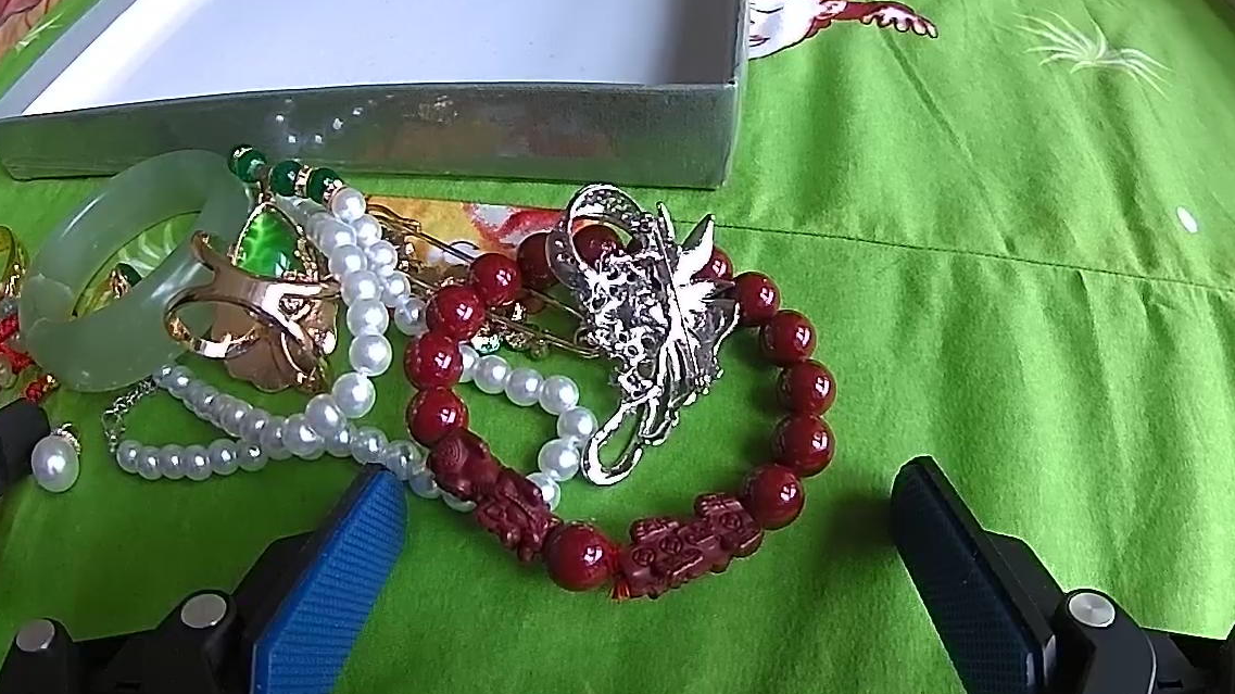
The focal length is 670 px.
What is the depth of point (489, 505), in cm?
10.3
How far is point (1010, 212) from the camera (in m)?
0.161
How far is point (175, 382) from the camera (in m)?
0.128
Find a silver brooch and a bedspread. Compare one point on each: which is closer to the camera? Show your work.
Silver brooch: pixel (658, 319), depth ≈ 13.1 cm
Bedspread: pixel (1028, 254), depth ≈ 15.2 cm
Compare the depths: 13.1 < 15.2
Closer: silver brooch
